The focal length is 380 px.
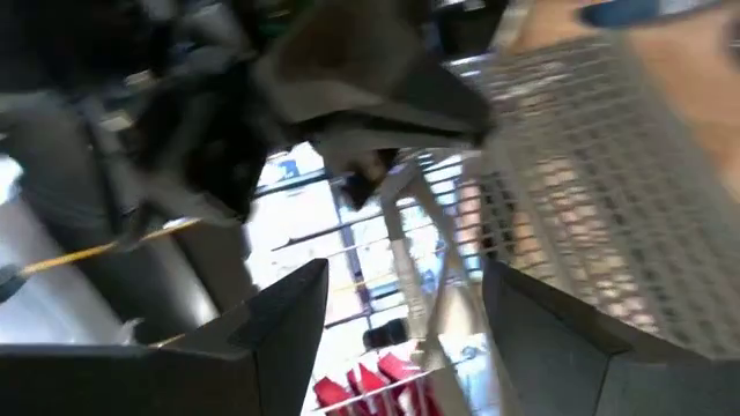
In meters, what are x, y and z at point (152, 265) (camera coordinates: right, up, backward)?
(-1.732, -0.419, -2.908)

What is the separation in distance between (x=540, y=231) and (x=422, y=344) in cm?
11.7

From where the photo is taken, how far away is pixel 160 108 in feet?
0.479

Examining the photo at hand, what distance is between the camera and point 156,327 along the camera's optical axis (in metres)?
3.103

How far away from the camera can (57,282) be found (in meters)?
2.789

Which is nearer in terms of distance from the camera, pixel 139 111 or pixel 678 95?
pixel 139 111

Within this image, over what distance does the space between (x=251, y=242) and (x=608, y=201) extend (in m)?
2.964

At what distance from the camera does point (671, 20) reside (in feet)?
0.755

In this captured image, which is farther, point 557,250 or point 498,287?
point 557,250

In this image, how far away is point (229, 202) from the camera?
0.536 feet

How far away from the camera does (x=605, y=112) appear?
0.797 ft

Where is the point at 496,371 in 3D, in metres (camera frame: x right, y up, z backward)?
(0.088, -0.114, -0.265)

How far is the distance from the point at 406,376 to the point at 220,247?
1.906 m

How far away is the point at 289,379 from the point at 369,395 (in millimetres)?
3409

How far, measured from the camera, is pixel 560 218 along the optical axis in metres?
0.217

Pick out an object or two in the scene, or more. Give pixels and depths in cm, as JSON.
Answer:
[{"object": "slim handle", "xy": [405, 249], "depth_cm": 28.5}]

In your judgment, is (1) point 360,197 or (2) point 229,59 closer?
(2) point 229,59

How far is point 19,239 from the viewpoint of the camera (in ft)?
8.524
